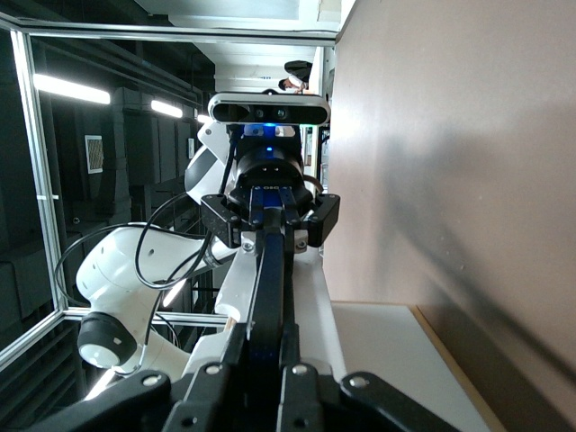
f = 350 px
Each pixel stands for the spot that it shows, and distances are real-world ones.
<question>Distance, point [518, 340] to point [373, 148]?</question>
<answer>0.463 m</answer>
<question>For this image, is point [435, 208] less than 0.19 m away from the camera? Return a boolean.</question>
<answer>false</answer>
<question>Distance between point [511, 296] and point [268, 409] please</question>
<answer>0.192 m</answer>
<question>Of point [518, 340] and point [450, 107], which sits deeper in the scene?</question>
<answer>point [450, 107]</answer>
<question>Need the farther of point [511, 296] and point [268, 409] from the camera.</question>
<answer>point [511, 296]</answer>
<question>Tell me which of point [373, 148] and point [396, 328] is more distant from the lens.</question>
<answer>point [373, 148]</answer>
